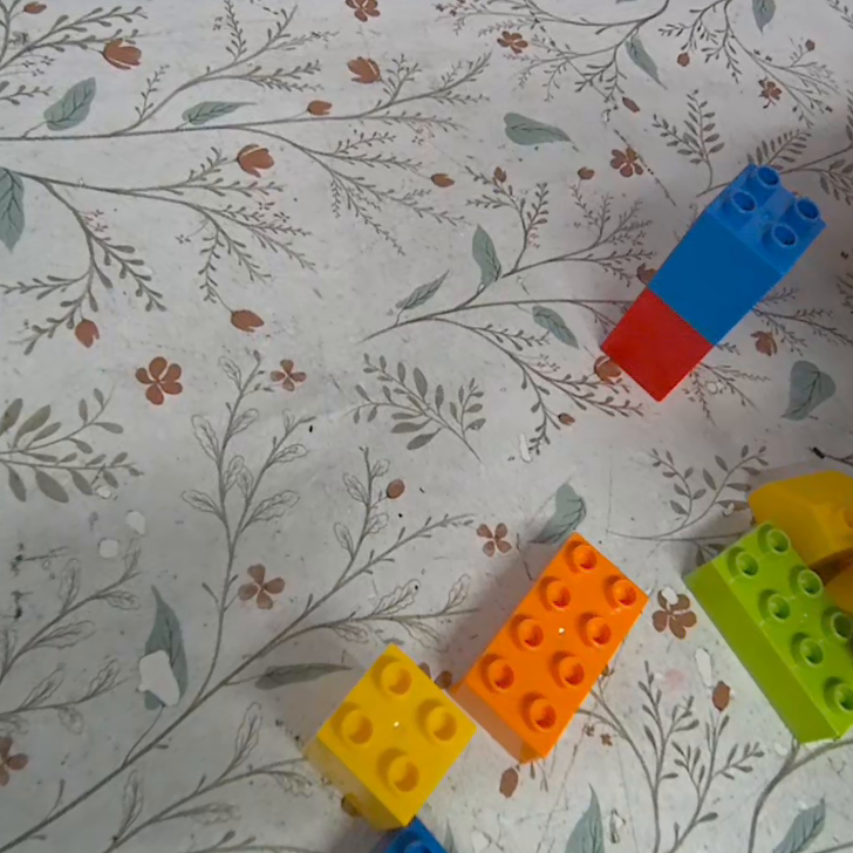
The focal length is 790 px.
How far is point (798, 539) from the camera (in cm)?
27.6
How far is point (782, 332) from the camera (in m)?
0.331
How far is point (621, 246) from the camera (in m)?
0.335
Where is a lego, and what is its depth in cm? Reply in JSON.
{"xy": [555, 643], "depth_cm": 24.2}
